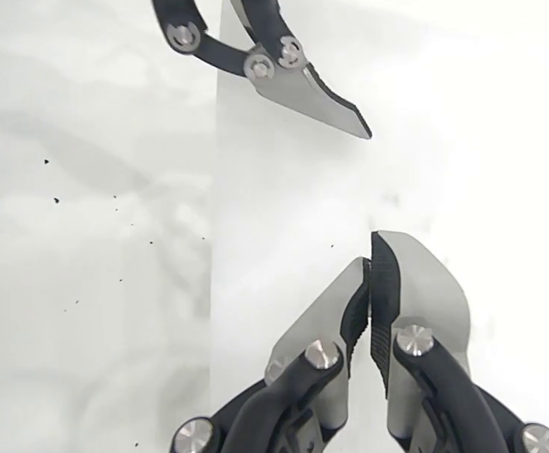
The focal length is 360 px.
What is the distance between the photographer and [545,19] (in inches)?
10.59

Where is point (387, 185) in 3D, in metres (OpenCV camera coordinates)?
(0.072, -0.028, 0.223)

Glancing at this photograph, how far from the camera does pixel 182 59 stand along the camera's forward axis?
0.875ft

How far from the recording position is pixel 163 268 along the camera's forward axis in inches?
8.45

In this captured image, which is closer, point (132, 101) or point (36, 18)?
point (132, 101)

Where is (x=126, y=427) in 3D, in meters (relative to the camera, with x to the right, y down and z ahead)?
(-0.075, 0.101, 0.186)

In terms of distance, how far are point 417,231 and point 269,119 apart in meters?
0.121

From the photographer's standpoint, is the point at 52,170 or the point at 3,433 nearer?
the point at 3,433

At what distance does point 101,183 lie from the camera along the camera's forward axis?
0.778 feet

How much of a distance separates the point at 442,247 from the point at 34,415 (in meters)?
0.242

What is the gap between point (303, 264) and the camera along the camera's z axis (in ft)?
0.683

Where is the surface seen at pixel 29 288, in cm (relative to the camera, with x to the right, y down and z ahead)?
(-13.5, 3.4, 21.7)

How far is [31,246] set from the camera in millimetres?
227

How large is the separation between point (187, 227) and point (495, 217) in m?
0.192

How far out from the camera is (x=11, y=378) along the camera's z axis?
20.1 centimetres

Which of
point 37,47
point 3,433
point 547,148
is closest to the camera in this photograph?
point 3,433

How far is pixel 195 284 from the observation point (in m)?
0.210

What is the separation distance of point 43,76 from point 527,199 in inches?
13.26

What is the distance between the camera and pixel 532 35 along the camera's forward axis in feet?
0.863

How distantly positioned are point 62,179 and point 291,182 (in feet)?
0.453

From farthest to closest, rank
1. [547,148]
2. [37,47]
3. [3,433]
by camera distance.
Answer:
[37,47], [547,148], [3,433]

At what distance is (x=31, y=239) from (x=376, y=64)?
0.249 m

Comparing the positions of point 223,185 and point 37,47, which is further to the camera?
point 37,47
